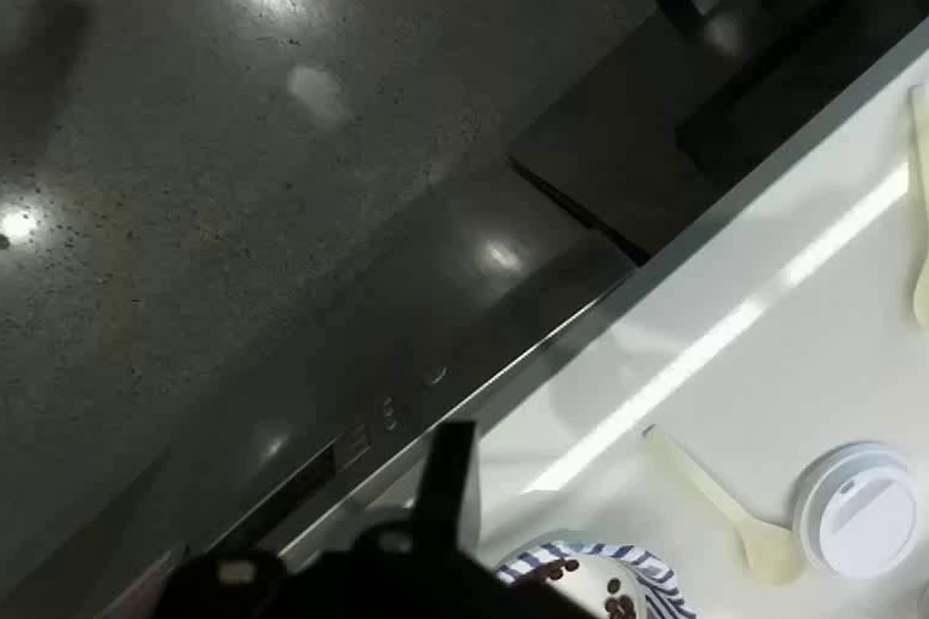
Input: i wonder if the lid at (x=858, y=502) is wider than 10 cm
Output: No.
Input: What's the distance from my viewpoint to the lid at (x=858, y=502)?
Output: The range from the camera to the lid at (x=858, y=502) is 54.9 cm.
